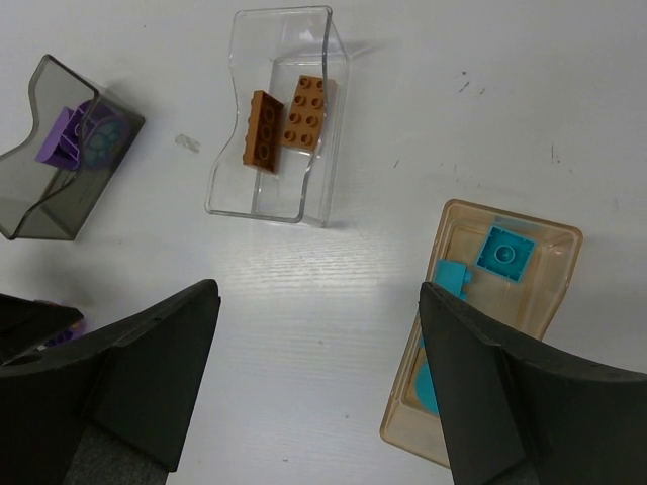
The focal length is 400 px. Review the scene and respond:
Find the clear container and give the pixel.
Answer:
(324,61)

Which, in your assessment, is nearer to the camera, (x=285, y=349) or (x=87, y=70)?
(x=285, y=349)

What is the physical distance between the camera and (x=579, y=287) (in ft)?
0.920

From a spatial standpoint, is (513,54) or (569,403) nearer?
(569,403)

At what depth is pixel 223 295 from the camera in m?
0.360

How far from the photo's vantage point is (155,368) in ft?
0.325

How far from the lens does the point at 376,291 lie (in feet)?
1.056

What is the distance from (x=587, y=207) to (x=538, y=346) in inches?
9.63

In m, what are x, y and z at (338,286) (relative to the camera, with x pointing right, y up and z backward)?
(0.005, -0.039, -0.331)

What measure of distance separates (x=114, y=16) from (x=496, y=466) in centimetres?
52.3

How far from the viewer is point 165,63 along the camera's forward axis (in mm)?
400

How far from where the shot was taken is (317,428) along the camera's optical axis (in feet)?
1.072

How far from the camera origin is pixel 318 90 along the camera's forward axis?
33.5 centimetres

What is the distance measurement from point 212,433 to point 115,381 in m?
0.314

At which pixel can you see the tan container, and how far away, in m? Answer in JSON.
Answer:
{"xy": [561, 263], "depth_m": 0.253}

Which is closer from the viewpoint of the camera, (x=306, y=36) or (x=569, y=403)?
(x=569, y=403)

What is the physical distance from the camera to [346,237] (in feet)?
1.091

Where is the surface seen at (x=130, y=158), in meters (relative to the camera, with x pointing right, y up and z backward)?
(-0.206, 0.083, -0.403)

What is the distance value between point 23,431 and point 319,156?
12.03 inches
